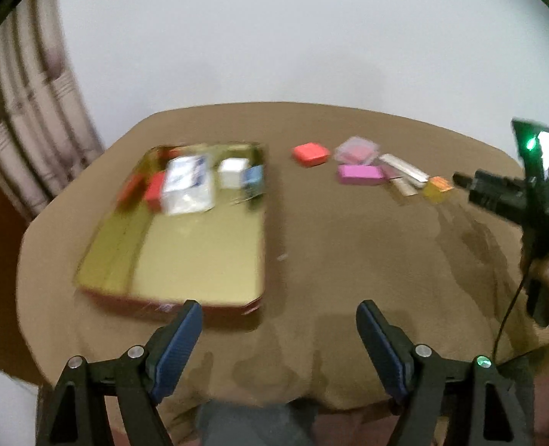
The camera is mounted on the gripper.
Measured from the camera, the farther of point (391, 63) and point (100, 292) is point (391, 63).
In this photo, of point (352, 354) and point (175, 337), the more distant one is point (352, 354).
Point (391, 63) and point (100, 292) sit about 28 inches from each other.
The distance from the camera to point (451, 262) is 9 inches.
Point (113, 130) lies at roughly 28 inches from the camera.
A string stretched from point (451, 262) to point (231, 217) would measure 11 inches.
